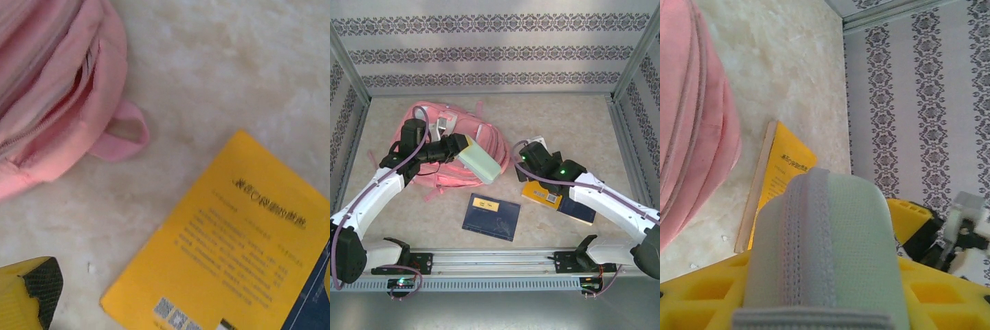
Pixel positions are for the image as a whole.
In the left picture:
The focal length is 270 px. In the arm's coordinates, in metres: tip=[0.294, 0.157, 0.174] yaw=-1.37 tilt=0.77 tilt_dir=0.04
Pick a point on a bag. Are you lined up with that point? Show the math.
Bag: pixel (34, 89)
Spot straight below the gripper: (165, 260)
Gap right in the picture ≈ -0.098 m
Gap up in the picture ≈ 0.115 m
Picture right, in the arm's axes = (cos(yaw), sin(yaw)) = (cos(-1.37), sin(-1.37)) = (0.199, -0.980)
Picture up, in the arm's axes = (-sin(yaw), cos(yaw)) = (0.980, 0.199)
Move = gap right × picture right + gap up × picture up = -0.098 × (0.199, -0.980) + 0.115 × (0.980, 0.199) = (0.093, 0.119) m
Target = tip + move = (0.294, 0.157) + (0.093, 0.119) = (0.387, 0.276) m
Distance to move = √(0.093² + 0.119²) = 0.151 m
Lined up (within 0.02 m)? 0.151 ≥ 0.02, so no
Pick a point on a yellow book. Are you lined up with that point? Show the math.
Yellow book: pixel (240, 240)
Spot straight below the gripper: (165, 260)
Gap right in the picture ≈ 0.070 m
Gap up in the picture ≈ 0.017 m
Picture right, in the arm's axes = (cos(yaw), sin(yaw)) = (cos(-1.37), sin(-1.37)) = (0.199, -0.980)
Picture up, in the arm's axes = (-sin(yaw), cos(yaw)) = (0.980, 0.199)
Move = gap right × picture right + gap up × picture up = 0.070 × (0.199, -0.980) + 0.017 × (0.980, 0.199) = (0.031, -0.065) m
Target = tip + move = (0.294, 0.157) + (0.031, -0.065) = (0.325, 0.092) m
Distance to move = √(0.031² + (-0.065)²) = 0.072 m
Lined up (within 0.02 m)? 0.072 ≥ 0.02, so no
